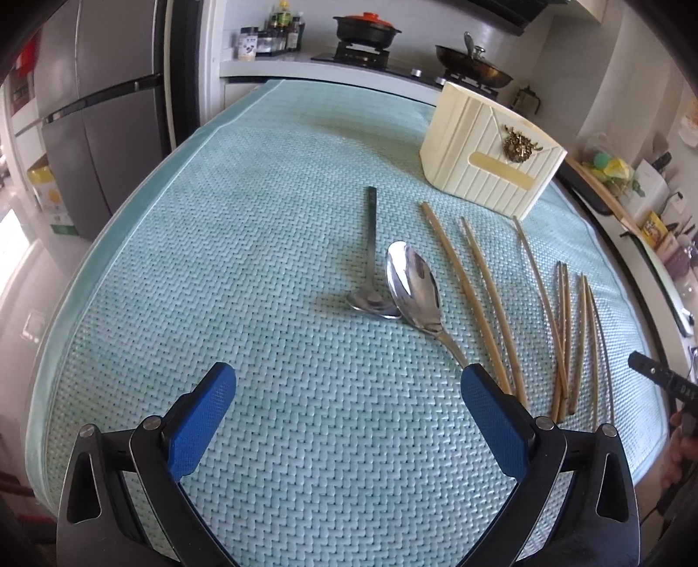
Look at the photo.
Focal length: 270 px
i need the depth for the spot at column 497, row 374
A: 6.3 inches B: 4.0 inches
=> A
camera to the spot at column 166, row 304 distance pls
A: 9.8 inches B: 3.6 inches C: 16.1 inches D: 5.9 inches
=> D
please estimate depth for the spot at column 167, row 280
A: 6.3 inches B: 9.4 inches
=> A
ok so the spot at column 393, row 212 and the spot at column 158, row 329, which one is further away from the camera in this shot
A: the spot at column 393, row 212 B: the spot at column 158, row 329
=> A
